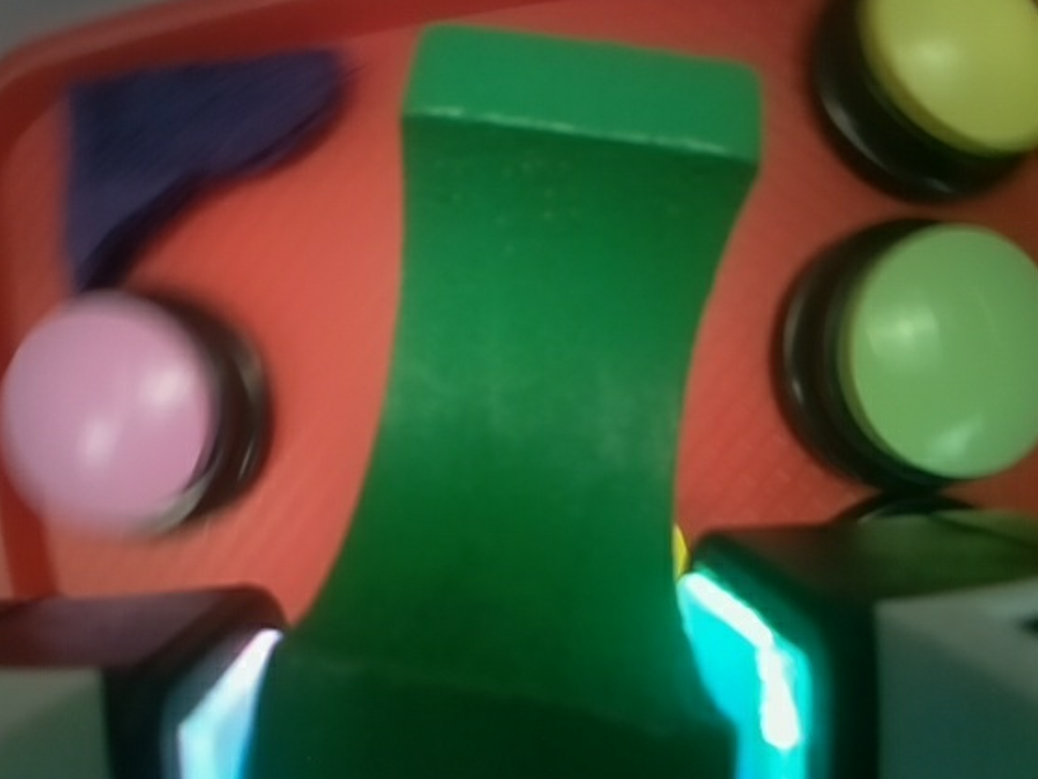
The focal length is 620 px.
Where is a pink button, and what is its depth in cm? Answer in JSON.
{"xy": [107, 416], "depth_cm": 18.3}
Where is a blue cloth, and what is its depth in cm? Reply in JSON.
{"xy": [179, 127], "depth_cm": 20.0}
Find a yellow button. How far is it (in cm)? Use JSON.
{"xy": [956, 51], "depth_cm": 16.2}
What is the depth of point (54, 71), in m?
0.21
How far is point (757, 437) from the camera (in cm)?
20.6
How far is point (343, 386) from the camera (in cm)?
21.3
